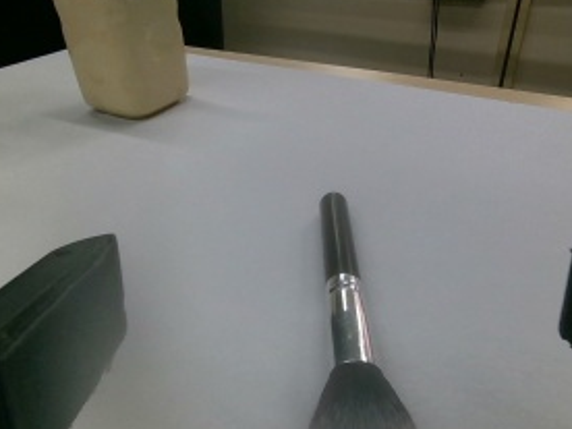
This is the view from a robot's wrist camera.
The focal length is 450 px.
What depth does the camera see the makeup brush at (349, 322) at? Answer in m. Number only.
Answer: 0.183
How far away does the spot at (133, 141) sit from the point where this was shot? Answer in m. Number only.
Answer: 0.374
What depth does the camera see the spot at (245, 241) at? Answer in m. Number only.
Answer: 0.255
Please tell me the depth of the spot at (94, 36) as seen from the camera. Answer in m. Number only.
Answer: 0.373
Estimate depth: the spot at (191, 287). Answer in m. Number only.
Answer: 0.227
